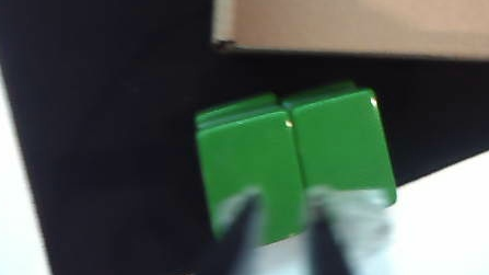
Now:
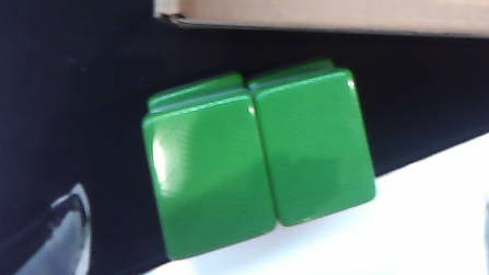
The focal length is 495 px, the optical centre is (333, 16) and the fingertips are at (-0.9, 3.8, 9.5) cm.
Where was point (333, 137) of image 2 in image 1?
[358, 149]
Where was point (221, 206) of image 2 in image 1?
[263, 208]
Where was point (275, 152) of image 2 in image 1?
[308, 162]
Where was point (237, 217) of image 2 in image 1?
[277, 218]
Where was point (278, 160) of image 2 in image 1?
[311, 169]
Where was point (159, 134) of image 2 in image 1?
[210, 144]
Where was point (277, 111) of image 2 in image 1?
[310, 125]
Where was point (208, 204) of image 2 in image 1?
[252, 206]
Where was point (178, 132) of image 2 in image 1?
[227, 143]
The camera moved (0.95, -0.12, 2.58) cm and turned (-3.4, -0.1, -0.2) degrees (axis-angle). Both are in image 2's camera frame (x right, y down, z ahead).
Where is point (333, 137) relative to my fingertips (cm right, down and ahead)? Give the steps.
Same point in image 1: (358, 149)
Lens distortion: small
Without the rotation = (358, 149) rotated by (3.4, 0.1, 0.2) degrees = (358, 118)
Parallax in x = 358 - 333 = 25 px
Pixels from centre = 358 - 333 = 25 px
Depth = (focal length × move right - pixels from centre × move ahead) / parallax = (495 × 0.95 - 25 × 2.58) / 25 = (470.25 - 64.5) / 25 = 405.75 / 25 = 16.2 cm
Right of the camera = (x - centre x) × depth / focal length = (333 - 333) × 16.2 / 495 = 0.0 cm
Down from the camera = (y - centre y) × depth / focal length = (137 - 16) × 16.2 / 495 = 4.0 cm
Offset = (right, down, depth) - fingertips = (0.0, 4.0, 16.2) - (-0.9, 3.8, 9.5) = (0.9, 0.2, 6.7) cm
Between the fingers? no
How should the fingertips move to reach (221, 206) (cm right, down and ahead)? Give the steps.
Same point in image 1: (263, 208)
Lens distortion: small
Without the rotation = (263, 208) rotated by (3.4, 0.1, 0.2) degrees = (265, 175)
Parallax in x = 265 - 221 = 44 px
Pixels from centre = 265 - 333 = -68 px
Depth = (focal length × move right - pixels from centre × move ahead) / parallax = (495 × 0.95 - (-68) × 2.58) / 44 = (470.25 - (-175.44)) / 44 = 645.69 / 44 = 14.7 cm
Right of the camera = (x - centre x) × depth / focal length = (221 - 333) × 14.7 / 495 = -3.3 cm
Down from the camera = (y - centre y) × depth / focal length = (206 - 16) × 14.7 / 495 = 5.6 cm
Offset = (right, down, depth) - fingertips = (-3.3, 5.6, 14.7) - (-0.9, 3.8, 9.5) = (-2.4, 1.8, 5.2) cm
Between the fingers? no
